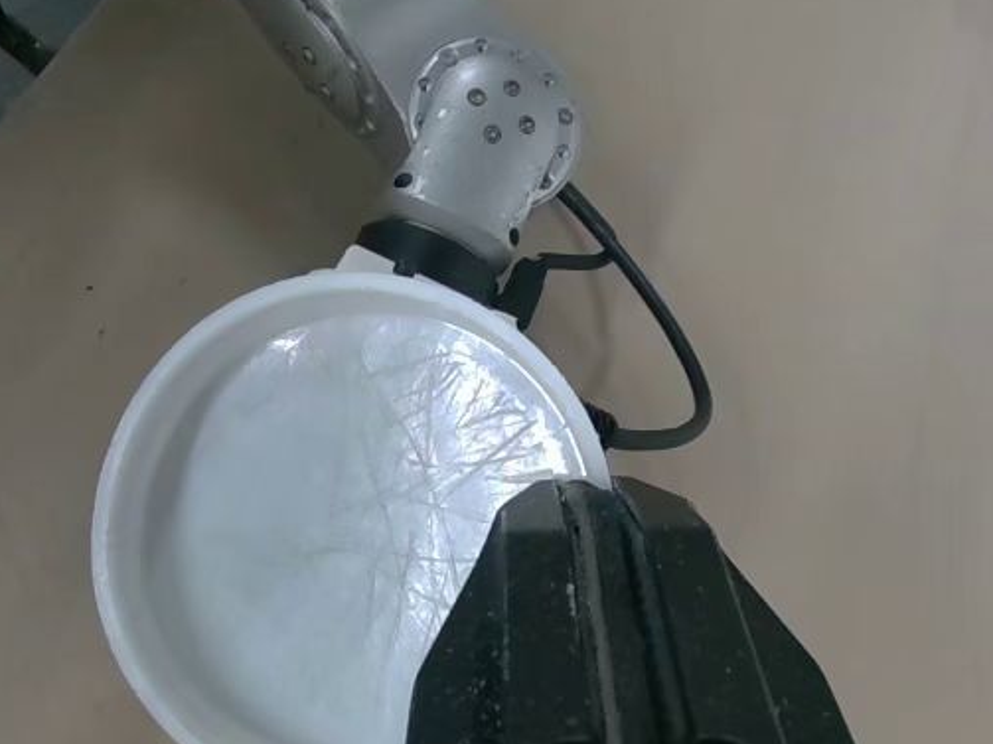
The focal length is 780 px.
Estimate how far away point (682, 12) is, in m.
0.368
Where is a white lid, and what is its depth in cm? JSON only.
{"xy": [314, 462], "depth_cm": 10.5}
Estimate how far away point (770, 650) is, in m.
0.064
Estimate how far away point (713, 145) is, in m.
0.353
